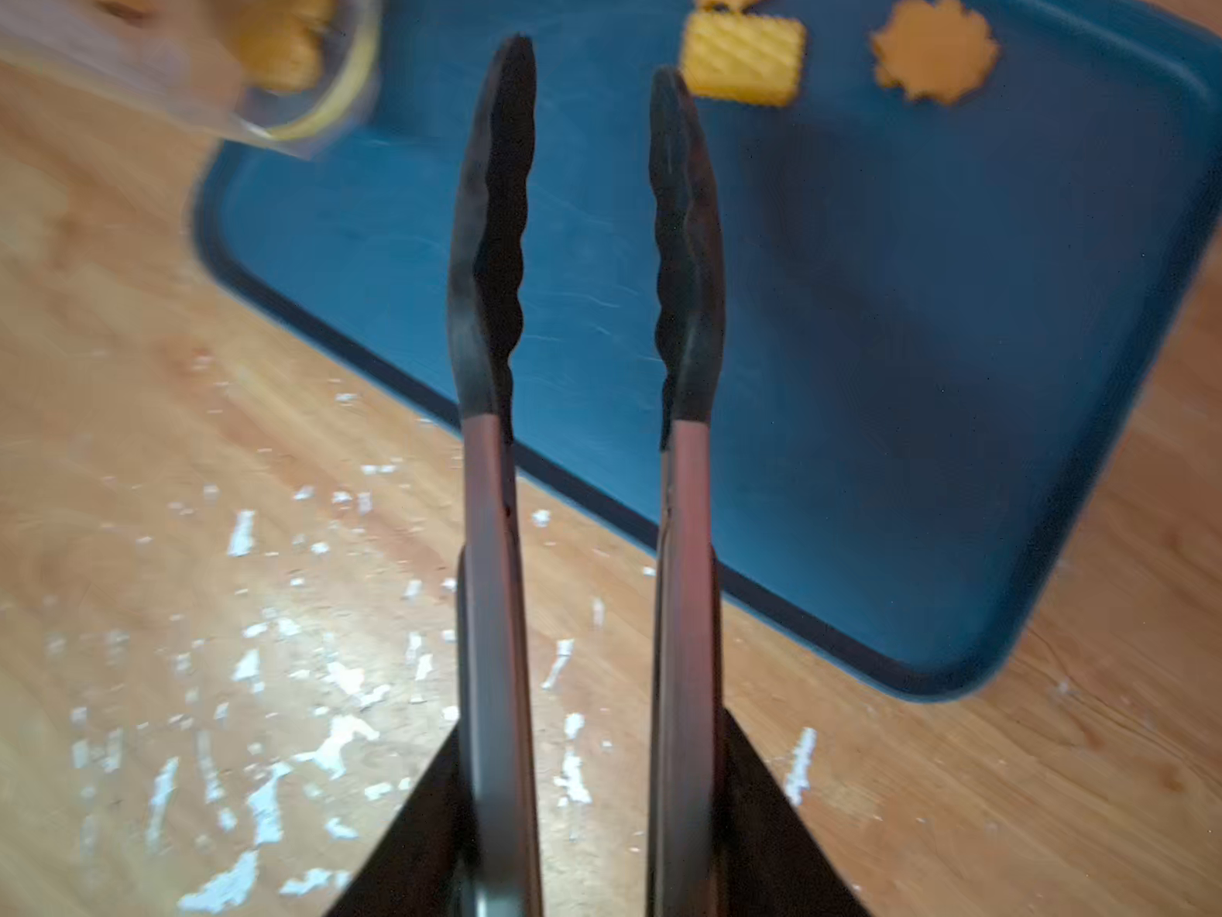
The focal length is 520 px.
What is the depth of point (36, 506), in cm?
24.4
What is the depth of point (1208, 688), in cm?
19.7
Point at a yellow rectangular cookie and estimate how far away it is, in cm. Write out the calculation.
Location: (739, 53)
Opposite edges: (681, 51), (801, 65)
Size in pixels = √((801 − 681)² + (65 − 51)²) = 121 px
Physical size ≈ 5.0 cm
Depth = focal length × physical size / size in pixels = 520 × 5.0 / 121 = 21.5 cm
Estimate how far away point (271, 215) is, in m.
0.242
